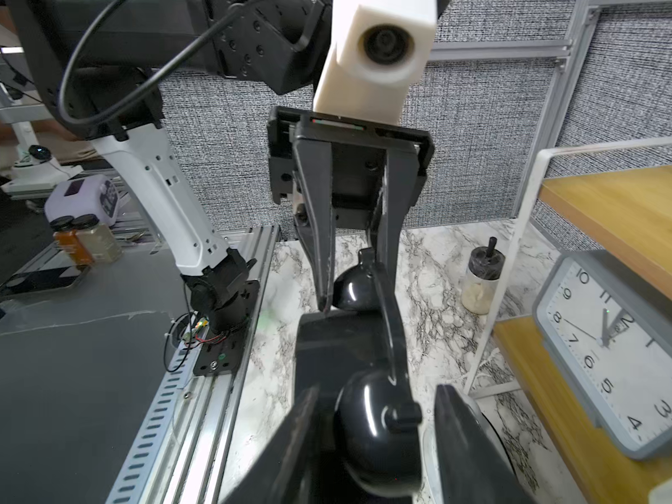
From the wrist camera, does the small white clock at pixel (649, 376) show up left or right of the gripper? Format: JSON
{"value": "right"}
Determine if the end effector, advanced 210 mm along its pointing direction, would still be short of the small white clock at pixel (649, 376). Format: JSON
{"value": false}
